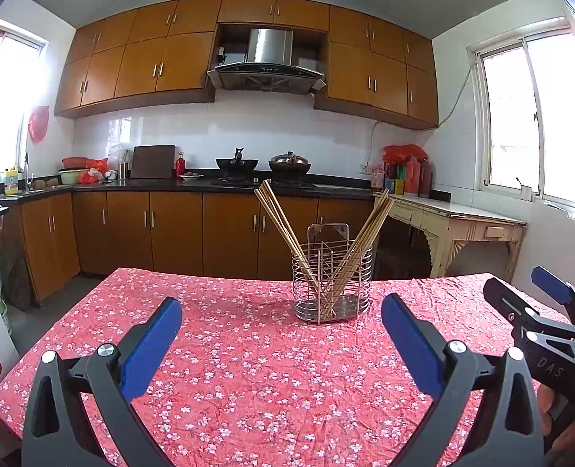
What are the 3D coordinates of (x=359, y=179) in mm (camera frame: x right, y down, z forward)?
(676, -504, 2146)

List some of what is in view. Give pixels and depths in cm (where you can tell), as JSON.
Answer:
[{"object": "wire utensil holder", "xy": [332, 283]}, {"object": "red floral tablecloth", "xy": [251, 365], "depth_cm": 29.6}, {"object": "table run brown kitchen cabinets", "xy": [166, 236], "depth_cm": 148.7}]

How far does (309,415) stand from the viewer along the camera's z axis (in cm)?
21.8

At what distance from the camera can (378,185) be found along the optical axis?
2.076m

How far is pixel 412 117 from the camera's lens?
5.572ft

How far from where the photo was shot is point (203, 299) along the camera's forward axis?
0.448 metres

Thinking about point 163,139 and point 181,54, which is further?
point 163,139

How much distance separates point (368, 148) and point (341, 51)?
37.06 inches

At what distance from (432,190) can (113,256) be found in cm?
272.9

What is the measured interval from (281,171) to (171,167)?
0.957 m

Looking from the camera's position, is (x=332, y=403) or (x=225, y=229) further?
(x=225, y=229)

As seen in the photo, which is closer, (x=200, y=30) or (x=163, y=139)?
(x=200, y=30)

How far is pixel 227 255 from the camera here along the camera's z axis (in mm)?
1585

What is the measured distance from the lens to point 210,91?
161.0 cm

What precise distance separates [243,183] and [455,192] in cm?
169.8

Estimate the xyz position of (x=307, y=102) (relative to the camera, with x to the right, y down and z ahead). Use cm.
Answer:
(18.2, -115.9, 191.4)

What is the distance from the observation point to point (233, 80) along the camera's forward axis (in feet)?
5.109

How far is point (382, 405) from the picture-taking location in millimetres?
227
